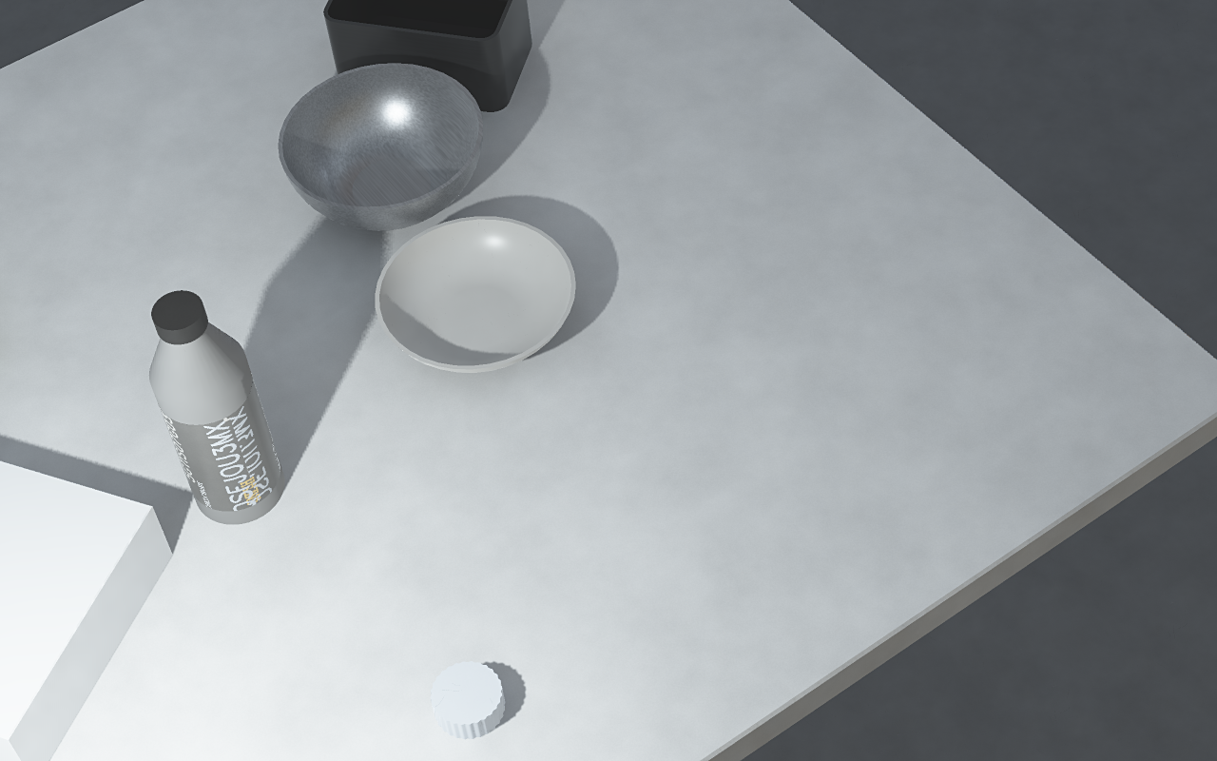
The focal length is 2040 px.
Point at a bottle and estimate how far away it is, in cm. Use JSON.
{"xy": [213, 413], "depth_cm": 119.9}
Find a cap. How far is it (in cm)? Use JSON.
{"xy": [468, 700], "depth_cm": 117.8}
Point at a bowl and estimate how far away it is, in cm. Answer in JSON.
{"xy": [382, 145], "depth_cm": 147.8}
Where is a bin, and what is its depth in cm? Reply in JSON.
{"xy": [445, 54], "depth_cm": 146.6}
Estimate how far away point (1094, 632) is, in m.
1.935
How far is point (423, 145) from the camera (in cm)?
147.4
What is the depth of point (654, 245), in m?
1.410
